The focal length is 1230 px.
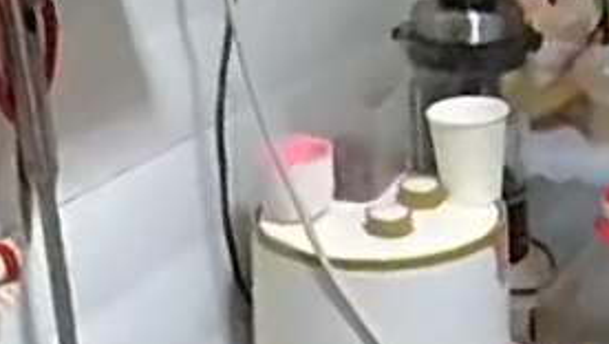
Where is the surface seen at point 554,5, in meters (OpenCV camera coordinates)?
(0.434, -0.290, 2.116)

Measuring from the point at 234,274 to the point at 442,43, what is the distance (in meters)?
0.362

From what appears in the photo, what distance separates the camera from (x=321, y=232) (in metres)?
1.106

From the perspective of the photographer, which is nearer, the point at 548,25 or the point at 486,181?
the point at 486,181

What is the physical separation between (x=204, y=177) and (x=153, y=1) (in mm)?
186

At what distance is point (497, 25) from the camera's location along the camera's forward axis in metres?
1.373

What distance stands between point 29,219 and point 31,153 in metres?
0.047

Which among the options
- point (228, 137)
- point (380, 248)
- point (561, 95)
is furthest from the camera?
point (561, 95)

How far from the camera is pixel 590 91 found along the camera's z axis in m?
1.642

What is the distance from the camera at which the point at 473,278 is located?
109.9cm

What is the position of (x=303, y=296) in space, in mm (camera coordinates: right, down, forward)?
(-1, 111, 1095)

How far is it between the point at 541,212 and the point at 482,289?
16.94 inches

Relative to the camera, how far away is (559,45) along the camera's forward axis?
2109 millimetres

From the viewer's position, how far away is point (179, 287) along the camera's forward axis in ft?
3.833

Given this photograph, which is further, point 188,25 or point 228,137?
point 228,137

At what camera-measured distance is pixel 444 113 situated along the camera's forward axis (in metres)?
1.120

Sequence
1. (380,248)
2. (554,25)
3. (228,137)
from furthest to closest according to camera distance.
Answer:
(554,25)
(228,137)
(380,248)

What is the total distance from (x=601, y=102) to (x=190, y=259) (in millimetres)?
731

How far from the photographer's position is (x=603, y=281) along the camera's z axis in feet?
4.119

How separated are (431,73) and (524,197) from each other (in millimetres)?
206

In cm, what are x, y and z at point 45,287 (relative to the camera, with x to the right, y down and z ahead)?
(-17.7, 8.0, 85.7)

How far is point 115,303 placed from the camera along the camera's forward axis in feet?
3.785
